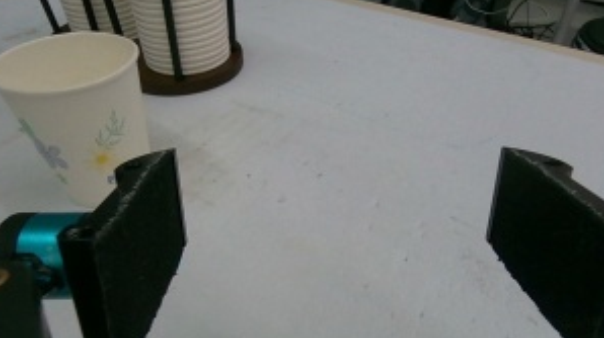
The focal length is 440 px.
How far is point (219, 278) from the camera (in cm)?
21.9
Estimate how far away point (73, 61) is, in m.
0.248
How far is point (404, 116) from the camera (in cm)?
32.8
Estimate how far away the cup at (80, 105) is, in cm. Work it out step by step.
Actual size ≈ 6.5 cm
Edges: (32, 140), (136, 66)
Size in pixels = sqrt((136 - 32)^2 + (140 - 66)^2) = 128 px
Distance = focal length * actual size / size in pixels = 440 * 6.5 / 128 = 22.3 cm
